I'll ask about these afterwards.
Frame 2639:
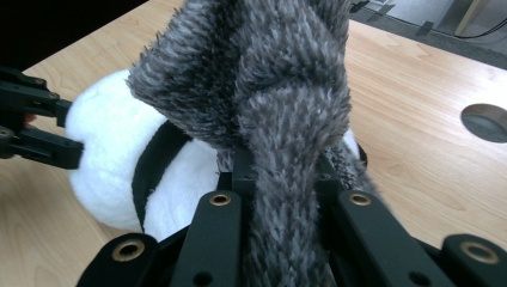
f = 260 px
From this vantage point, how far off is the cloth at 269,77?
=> Approx. 7.9 cm
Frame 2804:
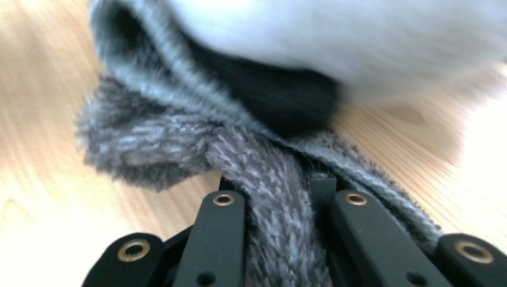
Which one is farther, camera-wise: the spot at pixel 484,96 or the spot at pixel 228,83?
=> The spot at pixel 484,96
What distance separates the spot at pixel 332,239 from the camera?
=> Approx. 7.0 cm
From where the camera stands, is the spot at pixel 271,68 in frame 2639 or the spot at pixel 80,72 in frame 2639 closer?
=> The spot at pixel 271,68 in frame 2639
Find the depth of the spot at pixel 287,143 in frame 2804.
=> Approx. 8.3 cm
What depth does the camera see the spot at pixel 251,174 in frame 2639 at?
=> Approx. 7.9 cm
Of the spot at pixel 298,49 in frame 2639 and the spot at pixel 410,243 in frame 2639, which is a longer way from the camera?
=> The spot at pixel 298,49 in frame 2639
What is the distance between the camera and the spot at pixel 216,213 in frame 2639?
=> Approx. 6.6 cm
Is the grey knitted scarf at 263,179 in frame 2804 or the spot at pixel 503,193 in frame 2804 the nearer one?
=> The grey knitted scarf at 263,179 in frame 2804
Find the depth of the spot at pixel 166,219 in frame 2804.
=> Approx. 13.4 cm
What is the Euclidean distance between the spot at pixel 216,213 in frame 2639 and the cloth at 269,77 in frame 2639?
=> Approx. 4.3 cm
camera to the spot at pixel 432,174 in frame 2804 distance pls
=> Approx. 14.2 cm
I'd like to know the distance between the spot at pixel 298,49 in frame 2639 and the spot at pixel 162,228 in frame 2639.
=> Approx. 8.1 cm
